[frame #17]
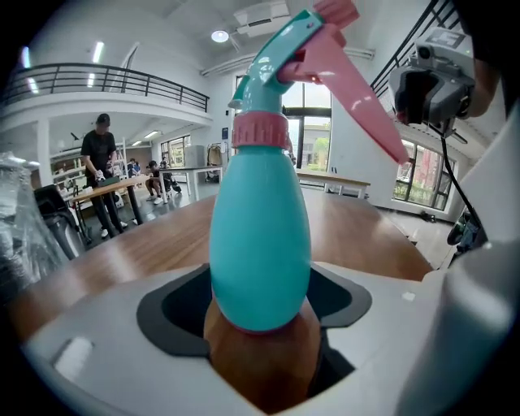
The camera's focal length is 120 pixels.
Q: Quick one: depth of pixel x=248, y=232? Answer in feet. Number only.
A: 0.2
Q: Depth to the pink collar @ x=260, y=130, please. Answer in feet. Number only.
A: 0.2
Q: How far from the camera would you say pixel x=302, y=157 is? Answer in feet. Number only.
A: 12.5
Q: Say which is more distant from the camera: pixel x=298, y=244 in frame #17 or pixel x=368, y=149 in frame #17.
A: pixel x=368, y=149 in frame #17
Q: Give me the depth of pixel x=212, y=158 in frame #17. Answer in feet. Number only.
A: 13.9
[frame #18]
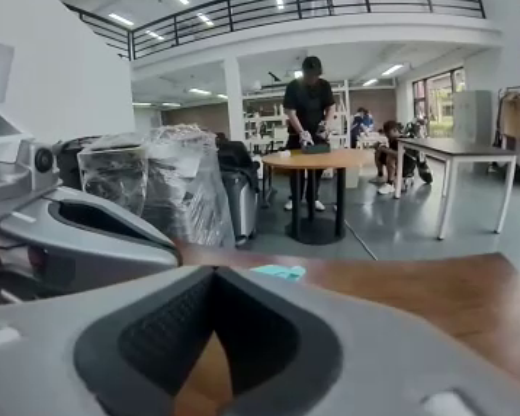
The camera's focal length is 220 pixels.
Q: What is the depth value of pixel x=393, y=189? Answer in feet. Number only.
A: 9.4
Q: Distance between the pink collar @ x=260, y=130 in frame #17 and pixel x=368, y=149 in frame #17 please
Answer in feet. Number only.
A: 14.4
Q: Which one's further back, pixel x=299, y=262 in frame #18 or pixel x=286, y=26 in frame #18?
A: pixel x=286, y=26 in frame #18
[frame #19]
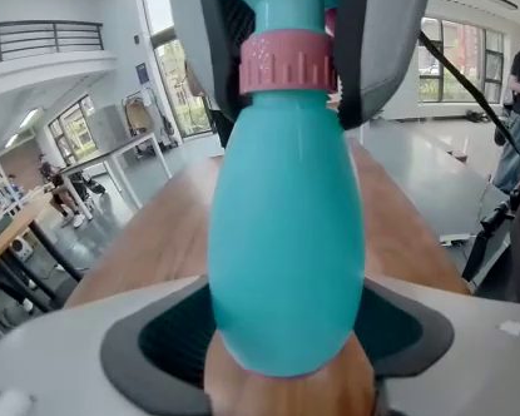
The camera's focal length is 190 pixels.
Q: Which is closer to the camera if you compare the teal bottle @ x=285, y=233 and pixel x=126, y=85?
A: teal bottle @ x=285, y=233
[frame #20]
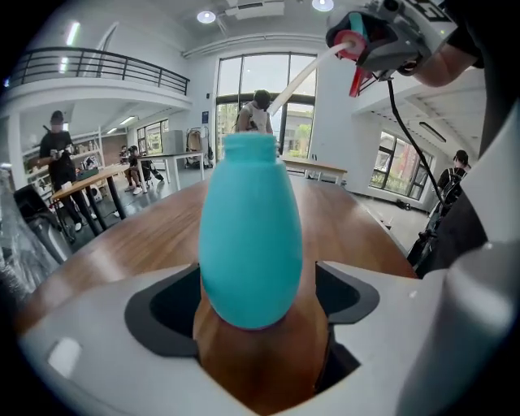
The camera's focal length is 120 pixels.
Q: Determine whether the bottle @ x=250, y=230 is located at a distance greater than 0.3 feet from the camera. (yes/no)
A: No.
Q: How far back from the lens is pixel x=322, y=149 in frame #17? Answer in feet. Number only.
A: 11.4
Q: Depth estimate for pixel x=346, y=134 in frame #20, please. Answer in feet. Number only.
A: 9.7
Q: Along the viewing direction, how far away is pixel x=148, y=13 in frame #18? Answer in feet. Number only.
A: 13.0
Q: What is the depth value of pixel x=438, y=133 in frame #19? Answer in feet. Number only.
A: 7.1
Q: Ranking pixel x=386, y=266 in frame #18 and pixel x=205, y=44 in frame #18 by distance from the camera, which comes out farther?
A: pixel x=205, y=44 in frame #18
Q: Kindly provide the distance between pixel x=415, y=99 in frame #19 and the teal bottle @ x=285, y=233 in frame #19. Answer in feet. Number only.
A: 15.5
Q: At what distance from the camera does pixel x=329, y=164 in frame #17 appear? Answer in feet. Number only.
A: 10.7
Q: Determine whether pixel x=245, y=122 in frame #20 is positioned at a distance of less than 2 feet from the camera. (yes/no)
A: No.
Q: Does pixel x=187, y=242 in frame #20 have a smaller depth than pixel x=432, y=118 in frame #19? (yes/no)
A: Yes.
